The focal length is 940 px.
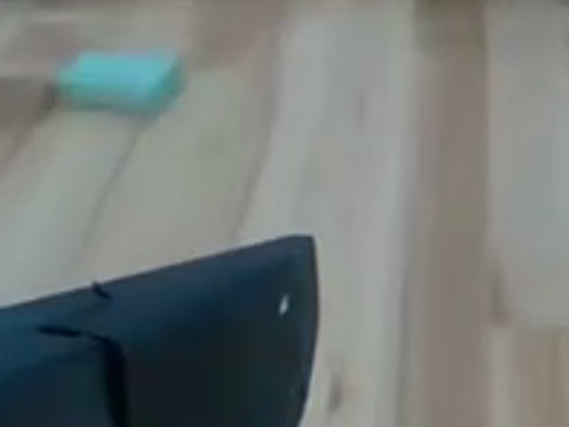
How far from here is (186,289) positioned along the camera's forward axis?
88mm

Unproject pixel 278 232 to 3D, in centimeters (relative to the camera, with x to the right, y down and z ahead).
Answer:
(-0.1, 0.8, 43.1)

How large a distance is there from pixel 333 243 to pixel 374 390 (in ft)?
0.266

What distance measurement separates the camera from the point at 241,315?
87 mm

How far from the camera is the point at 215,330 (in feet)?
0.271

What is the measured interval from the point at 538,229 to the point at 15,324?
0.353 metres

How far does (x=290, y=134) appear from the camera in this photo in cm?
48.3

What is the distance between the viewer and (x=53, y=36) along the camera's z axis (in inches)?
22.08

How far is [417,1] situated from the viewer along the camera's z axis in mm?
553

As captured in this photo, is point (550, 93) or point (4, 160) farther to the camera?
point (4, 160)

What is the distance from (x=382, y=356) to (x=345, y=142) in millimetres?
134

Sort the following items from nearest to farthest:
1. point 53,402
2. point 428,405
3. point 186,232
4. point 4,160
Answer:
point 53,402 → point 428,405 → point 186,232 → point 4,160

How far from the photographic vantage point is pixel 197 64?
0.542 metres

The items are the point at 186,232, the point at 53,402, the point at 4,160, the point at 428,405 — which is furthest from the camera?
the point at 4,160

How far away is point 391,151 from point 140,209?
0.122 m

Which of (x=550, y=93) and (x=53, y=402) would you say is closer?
(x=53, y=402)

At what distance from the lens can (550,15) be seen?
51.9cm

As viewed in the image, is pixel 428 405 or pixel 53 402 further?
pixel 428 405

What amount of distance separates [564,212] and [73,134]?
261 millimetres

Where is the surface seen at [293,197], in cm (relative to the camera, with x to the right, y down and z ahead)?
(0.6, -0.8, 44.7)

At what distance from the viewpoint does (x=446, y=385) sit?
0.355m

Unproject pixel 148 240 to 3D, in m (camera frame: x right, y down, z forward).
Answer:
(-0.059, 0.011, 0.444)

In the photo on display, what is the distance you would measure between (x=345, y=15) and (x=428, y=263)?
8.31 inches
